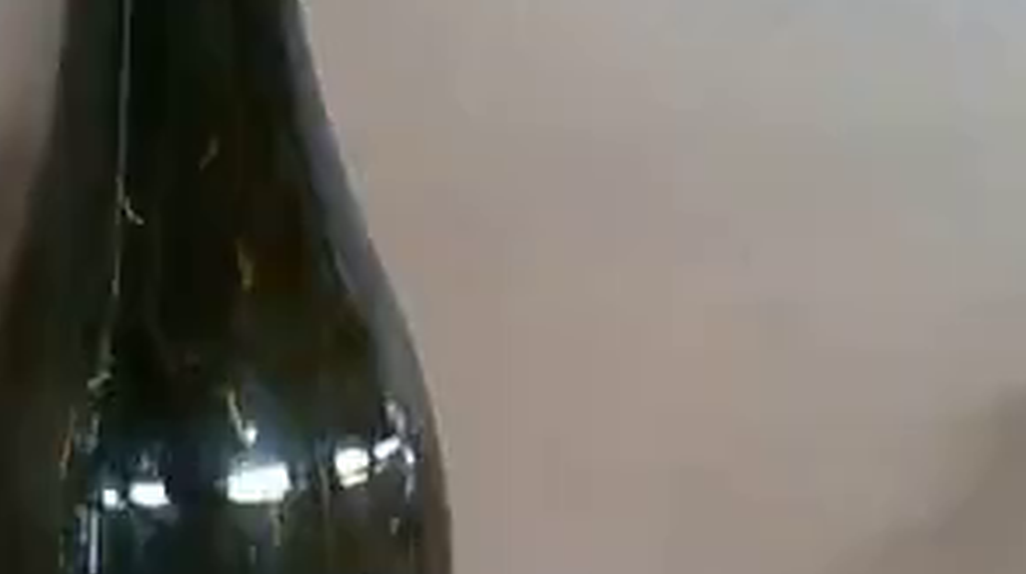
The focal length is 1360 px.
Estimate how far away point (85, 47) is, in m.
0.207
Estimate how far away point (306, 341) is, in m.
0.203
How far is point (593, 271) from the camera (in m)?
0.317
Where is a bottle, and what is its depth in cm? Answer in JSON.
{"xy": [208, 477], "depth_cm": 19.8}
